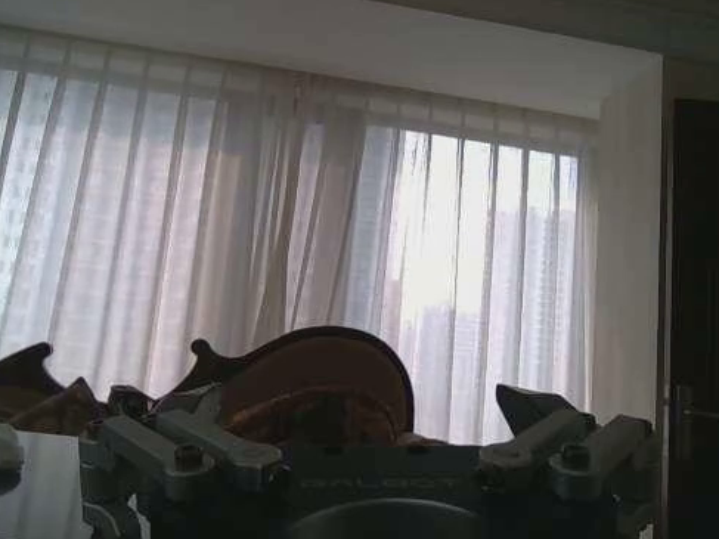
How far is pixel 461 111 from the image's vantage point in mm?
3126

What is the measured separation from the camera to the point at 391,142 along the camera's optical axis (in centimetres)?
303.4

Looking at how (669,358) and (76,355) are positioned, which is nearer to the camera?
(669,358)

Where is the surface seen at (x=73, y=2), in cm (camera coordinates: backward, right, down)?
(-233.9, -120.1, -112.3)

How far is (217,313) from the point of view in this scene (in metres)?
2.732

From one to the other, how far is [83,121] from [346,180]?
52.14 inches

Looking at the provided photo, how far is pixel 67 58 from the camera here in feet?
9.078

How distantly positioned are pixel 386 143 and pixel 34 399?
1.998 meters

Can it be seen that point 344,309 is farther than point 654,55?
Yes

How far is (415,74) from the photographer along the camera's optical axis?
2701 mm

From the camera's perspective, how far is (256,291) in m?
2.781

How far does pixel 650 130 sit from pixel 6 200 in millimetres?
2823

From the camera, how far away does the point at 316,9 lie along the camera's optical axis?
2200 mm

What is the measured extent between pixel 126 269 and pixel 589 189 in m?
2.452

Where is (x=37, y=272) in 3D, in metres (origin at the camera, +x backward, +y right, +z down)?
(-2.614, -1.499, 0.013)

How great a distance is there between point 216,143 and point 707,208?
2.122m

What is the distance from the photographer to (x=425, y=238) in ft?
9.808

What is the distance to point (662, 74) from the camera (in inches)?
88.76

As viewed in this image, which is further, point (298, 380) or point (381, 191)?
point (381, 191)

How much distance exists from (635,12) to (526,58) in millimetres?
425

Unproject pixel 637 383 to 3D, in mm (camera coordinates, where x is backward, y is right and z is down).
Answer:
(-2185, 1026, 421)
